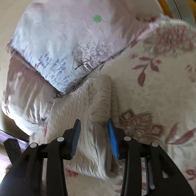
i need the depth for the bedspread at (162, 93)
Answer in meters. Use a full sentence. Along the camera's viewing axis, the bedspread at (162, 93) is 0.135 meters out.
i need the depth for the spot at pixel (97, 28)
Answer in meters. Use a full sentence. Along the camera's viewing axis, the spot at pixel (97, 28) is 0.198 meters out.
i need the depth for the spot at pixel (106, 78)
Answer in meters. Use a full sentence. Along the camera's viewing axis, the spot at pixel (106, 78) is 0.220 meters out.
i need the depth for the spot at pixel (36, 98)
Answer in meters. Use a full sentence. Along the camera's viewing axis, the spot at pixel (36, 98) is 0.353 meters out.
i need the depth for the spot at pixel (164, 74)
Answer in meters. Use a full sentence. Along the camera's viewing axis, the spot at pixel (164, 74) is 0.144 meters out.
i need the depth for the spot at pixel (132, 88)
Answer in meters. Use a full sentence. Along the camera's viewing axis, the spot at pixel (132, 88) is 0.186 meters out.
